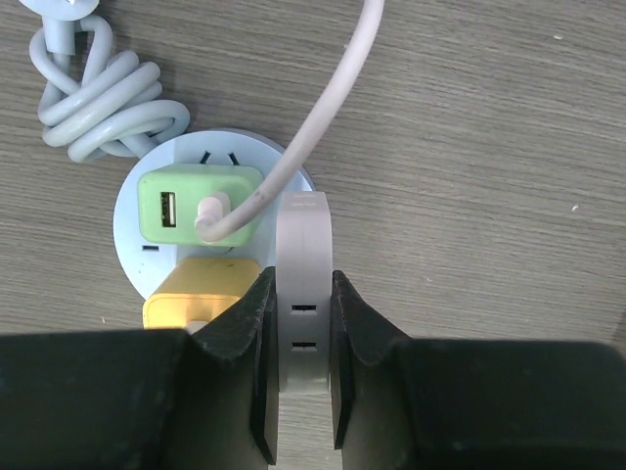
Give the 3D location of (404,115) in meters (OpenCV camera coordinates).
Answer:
(0.046, -0.062, 0.197)

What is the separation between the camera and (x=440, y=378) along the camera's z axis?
34 mm

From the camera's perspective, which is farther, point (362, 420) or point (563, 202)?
point (563, 202)

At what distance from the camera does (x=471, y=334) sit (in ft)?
0.771

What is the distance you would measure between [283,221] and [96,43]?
125 mm

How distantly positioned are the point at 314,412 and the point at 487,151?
189 millimetres

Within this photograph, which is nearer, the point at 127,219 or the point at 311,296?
the point at 311,296

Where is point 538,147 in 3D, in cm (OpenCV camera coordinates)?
(12.1, -4.7, 20.4)

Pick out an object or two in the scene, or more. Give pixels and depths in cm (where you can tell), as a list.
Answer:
- green charger (192, 208)
- yellow charger (201, 295): 14.5 cm
- grey flat plug (304, 225): 11.1 cm

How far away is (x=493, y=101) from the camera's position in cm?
19.7

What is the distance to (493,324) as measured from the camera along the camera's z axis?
0.234 metres

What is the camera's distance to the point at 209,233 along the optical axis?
111mm

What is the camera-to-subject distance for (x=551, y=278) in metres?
0.227

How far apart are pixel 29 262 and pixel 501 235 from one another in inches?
10.46

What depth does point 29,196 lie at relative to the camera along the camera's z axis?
20.1cm

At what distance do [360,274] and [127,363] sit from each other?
19.1 centimetres

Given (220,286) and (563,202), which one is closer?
(220,286)

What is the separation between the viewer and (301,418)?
0.247m
